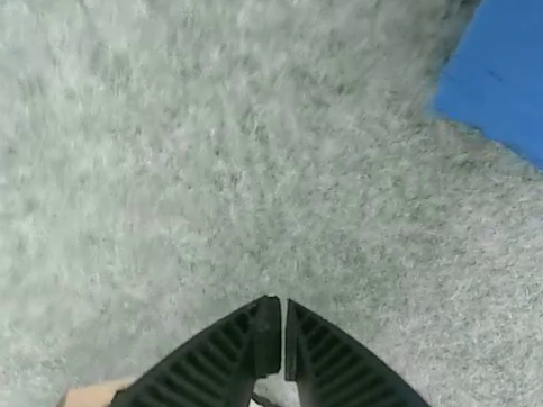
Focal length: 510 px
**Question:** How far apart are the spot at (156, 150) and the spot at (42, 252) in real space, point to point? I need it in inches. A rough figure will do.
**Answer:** 3 inches.

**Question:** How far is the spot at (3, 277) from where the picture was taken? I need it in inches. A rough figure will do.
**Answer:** 10 inches.

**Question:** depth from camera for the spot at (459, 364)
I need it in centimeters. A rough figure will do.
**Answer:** 23 centimeters.

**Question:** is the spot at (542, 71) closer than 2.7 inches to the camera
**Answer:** No.

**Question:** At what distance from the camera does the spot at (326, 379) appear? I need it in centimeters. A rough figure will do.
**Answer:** 10 centimeters.

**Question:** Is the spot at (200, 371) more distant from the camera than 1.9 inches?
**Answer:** Yes.

